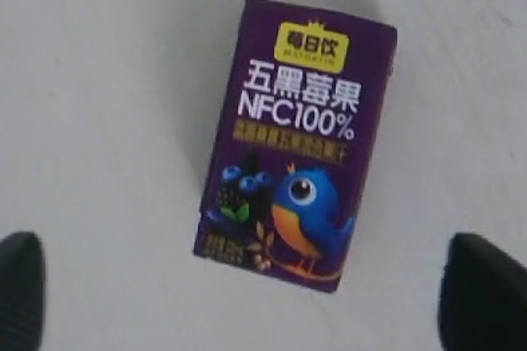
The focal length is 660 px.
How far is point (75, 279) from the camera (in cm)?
25.8
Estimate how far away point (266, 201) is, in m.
0.215
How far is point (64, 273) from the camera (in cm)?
25.9
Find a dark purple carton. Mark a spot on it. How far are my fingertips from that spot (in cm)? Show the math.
Where the fingertips would meet: at (247, 277), depth ~ 12.0 cm
Dark purple carton: at (310, 67), depth ~ 21.3 cm
Forward = object depth - fingertip depth = 21.3 - 12.0 = 9.3 cm
Right of the fingertips ~ 2.0 cm
Down from the fingertips ~ -4.3 cm
Distance = sqrt(forward**2 + right**2 + down**2) = sqrt(9.3**2 + 2.0**2 + (-4.3)**2) = 10.4 cm
